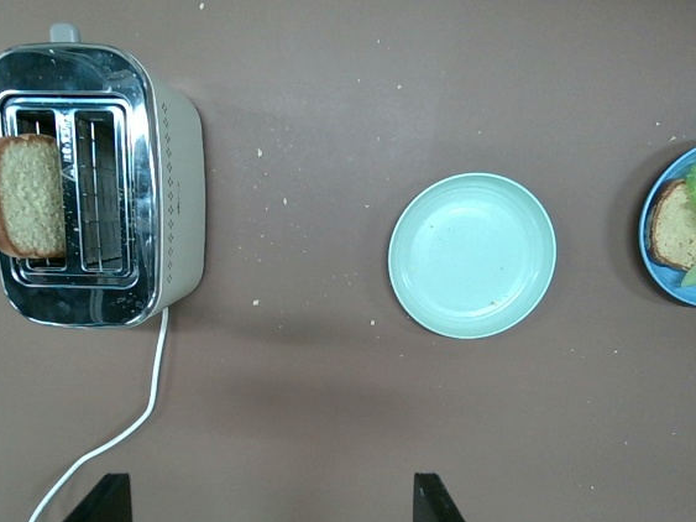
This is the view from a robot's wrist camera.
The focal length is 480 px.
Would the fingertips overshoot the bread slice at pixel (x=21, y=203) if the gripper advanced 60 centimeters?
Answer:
yes
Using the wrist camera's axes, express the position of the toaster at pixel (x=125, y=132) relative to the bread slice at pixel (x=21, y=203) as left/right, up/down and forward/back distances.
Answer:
8.4 centimeters right, 6.2 centimeters up, 0.9 centimeters forward
